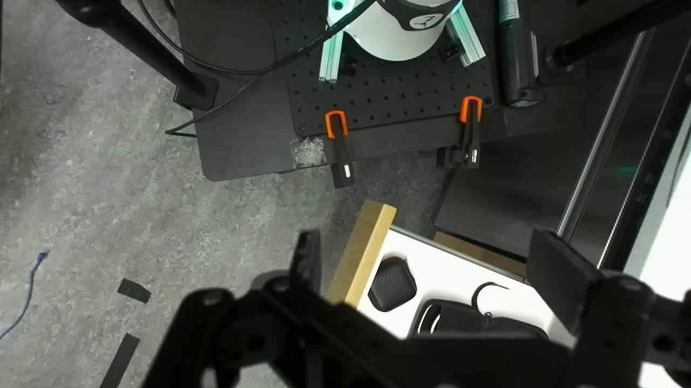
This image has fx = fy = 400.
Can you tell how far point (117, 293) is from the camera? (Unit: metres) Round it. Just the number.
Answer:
1.29
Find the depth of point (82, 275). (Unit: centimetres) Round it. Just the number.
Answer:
128
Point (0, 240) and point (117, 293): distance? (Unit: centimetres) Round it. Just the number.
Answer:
39
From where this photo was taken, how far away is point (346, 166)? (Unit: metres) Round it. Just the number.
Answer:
0.55
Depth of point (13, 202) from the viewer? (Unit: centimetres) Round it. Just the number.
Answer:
124
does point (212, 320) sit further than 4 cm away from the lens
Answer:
Yes.
